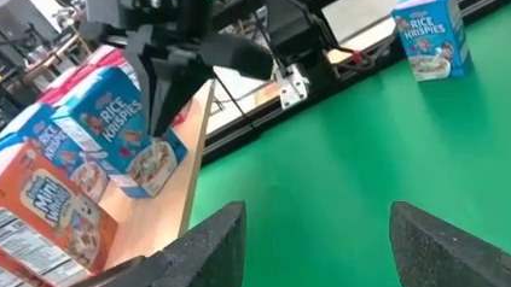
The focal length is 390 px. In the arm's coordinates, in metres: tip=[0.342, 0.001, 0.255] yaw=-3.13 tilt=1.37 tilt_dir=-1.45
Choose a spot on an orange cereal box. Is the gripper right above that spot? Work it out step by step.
Orange cereal box: at (23, 210)
Where the gripper would land: below the image
Offset right in the image ≈ -0.255 m
Offset up in the image ≈ 0.152 m
Image right, in the arm's axes = (cos(yaw), sin(yaw)) = (cos(-3.13), sin(-3.13)) = (-1.000, -0.012)
Image up, in the arm's axes = (-sin(yaw), cos(yaw)) = (0.012, -1.000)
Move = offset right × image right + offset up × image up = -0.255 × (-1.000, -0.012) + 0.152 × (0.012, -1.000) = (0.257, -0.149) m
Goal = tip + move = (0.342, 0.001) + (0.257, -0.149) = (0.599, -0.148) m
Length of the move = √(0.257² + (-0.149)²) = 0.297 m
Lined up (within 0.02 m)? 0.297 ≥ 0.02, so no
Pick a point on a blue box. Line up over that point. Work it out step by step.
Blue box: at (99, 116)
Where the gripper would land: below the image
Offset right in the image ≈ -0.211 m
Offset up in the image ≈ 0.248 m
Image right, in the arm's axes = (cos(yaw), sin(yaw)) = (cos(-3.13), sin(-3.13)) = (-1.000, -0.012)
Image up, in the arm's axes = (-sin(yaw), cos(yaw)) = (0.012, -1.000)
Move = offset right × image right + offset up × image up = -0.211 × (-1.000, -0.012) + 0.248 × (0.012, -1.000) = (0.214, -0.245) m
Goal = tip + move = (0.342, 0.001) + (0.214, -0.245) = (0.556, -0.244) m
Length of the move = √(0.214² + (-0.245)²) = 0.325 m
Lined up before moving (within 0.02 m)? 0.325 ≥ 0.02, so no
